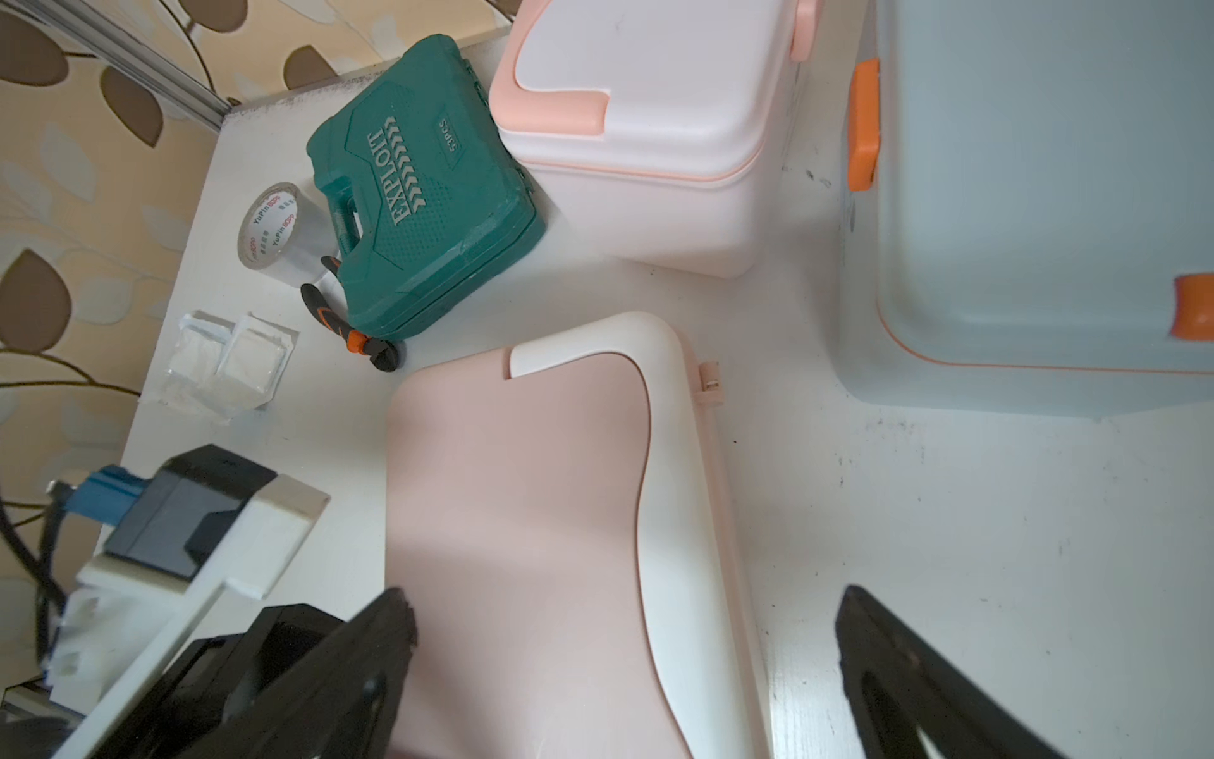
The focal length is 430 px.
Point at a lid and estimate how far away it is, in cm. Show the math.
Location: (630, 85)
Endpoints: (491, 90), (774, 90)
Apparent size = 774 - 491 = 283 px
True size ≈ 15.2 cm
Distance from the camera = focal length × true size / apparent size = 430 × 15.2 / 283 = 23.1 cm
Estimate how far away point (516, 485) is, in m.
0.197
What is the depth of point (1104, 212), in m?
0.143
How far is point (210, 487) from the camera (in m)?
0.139
